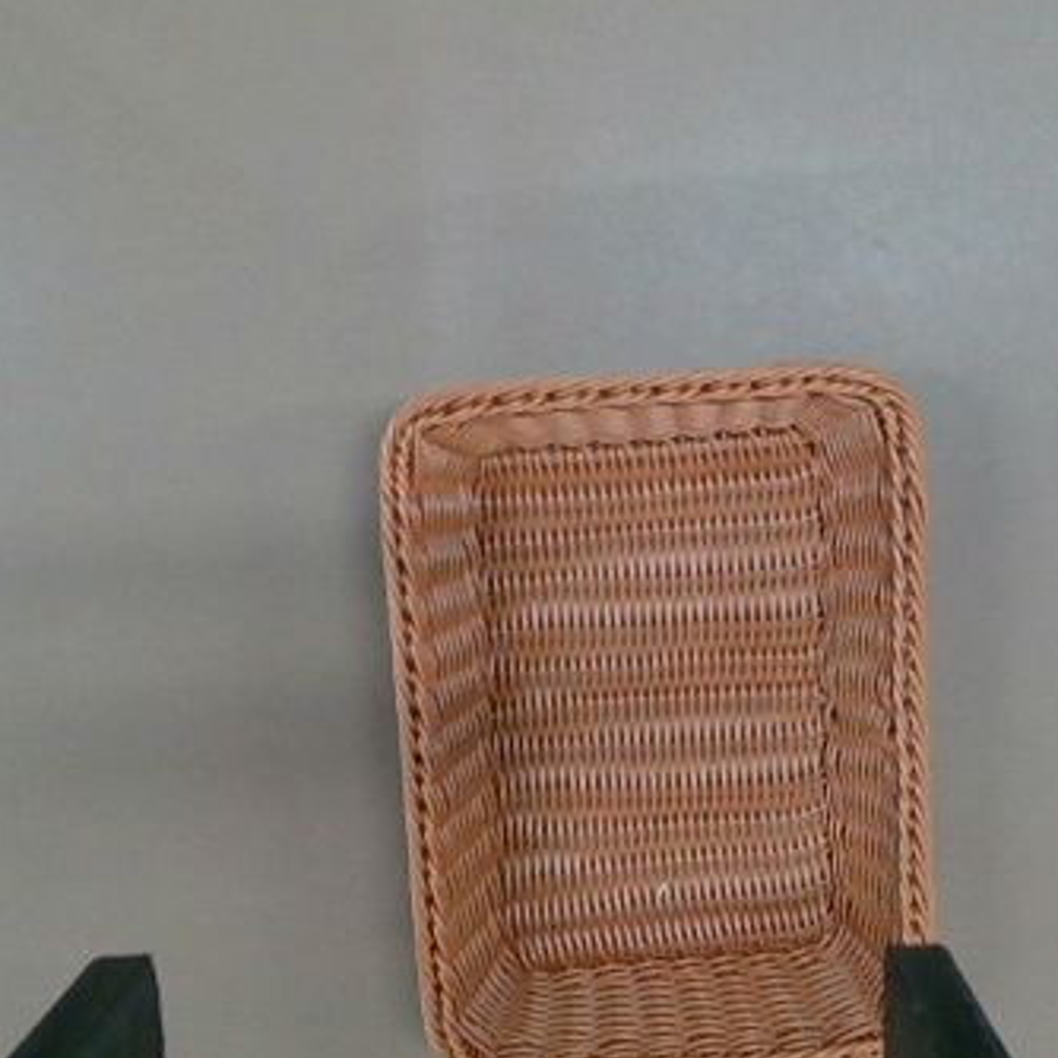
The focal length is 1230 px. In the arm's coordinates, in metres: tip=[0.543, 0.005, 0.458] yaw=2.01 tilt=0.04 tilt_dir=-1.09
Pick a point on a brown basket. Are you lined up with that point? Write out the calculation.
Brown basket: pixel (657, 574)
Where the gripper would land: (616, 538)
Gap right in the picture ~ 0.020 m
Gap up in the picture ~ -0.018 m
Picture right, in the arm's axes = (cos(yaw), sin(yaw)) = (cos(2.01), sin(2.01)) = (-0.425, 0.905)
Picture up, in the arm's axes = (-sin(yaw), cos(yaw)) = (-0.905, -0.425)
Move = gap right * picture right + gap up * picture up = 0.020 * (-0.425, 0.905) + (-0.018) * (-0.905, -0.425) = (0.008, 0.026) m
Target = tip + move = (0.543, 0.005) + (0.008, 0.026) = (0.551, 0.031) m
Length of the move = sqrt(0.008**2 + 0.026**2) = 0.027 m
Lined up (within 0.02 m)? 0.027 >= 0.02, so no
